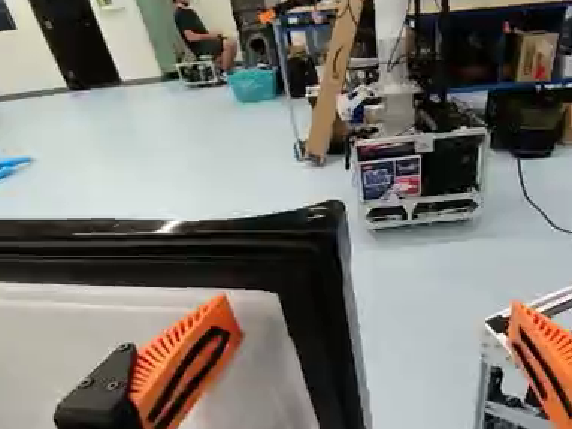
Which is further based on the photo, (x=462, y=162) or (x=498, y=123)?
(x=498, y=123)

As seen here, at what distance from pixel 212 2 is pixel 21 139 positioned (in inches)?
139.85

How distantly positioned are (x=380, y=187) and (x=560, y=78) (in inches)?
59.06

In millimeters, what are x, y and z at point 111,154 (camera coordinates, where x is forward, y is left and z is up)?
(3508, 1452, 499)

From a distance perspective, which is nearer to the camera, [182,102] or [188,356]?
[188,356]

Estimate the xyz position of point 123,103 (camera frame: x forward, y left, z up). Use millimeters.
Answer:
(5477, 2106, 1462)

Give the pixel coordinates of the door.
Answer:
[256, 423]

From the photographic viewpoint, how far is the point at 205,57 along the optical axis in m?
5.80

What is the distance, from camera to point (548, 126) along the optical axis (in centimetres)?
189.3

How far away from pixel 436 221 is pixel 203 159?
2.00 m

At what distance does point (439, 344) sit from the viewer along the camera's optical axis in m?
1.03

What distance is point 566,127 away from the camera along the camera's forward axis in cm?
194.5

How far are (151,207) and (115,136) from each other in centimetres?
197.3

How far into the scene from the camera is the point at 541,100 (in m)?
1.97

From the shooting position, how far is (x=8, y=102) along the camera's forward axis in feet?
23.44

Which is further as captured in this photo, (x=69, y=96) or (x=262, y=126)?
(x=69, y=96)

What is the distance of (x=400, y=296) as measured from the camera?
124.8 centimetres

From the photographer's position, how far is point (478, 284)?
120.3 centimetres
